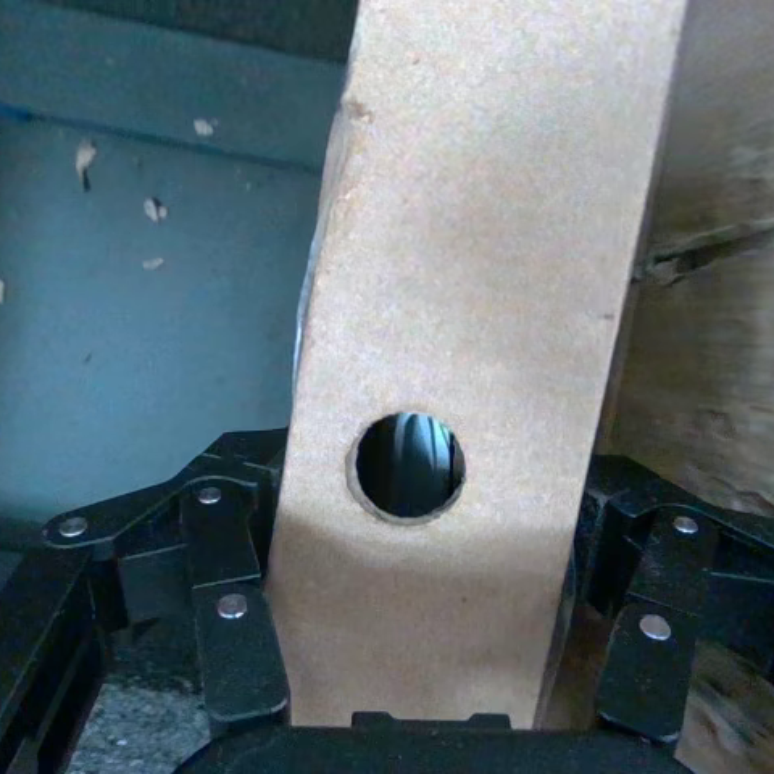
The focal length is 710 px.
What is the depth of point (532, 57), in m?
0.108
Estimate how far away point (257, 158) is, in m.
0.280
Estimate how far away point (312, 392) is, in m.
0.116
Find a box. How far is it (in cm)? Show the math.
Pixel: (471, 292)
Opposite edges: (304, 325), (606, 385)
Size in pixels = √((606 - 304)² + (385 - 325)²) = 308 px
True size ≈ 5.0 cm
Depth = focal length × true size / size in pixels = 710 × 5.0 / 308 = 11.5 cm
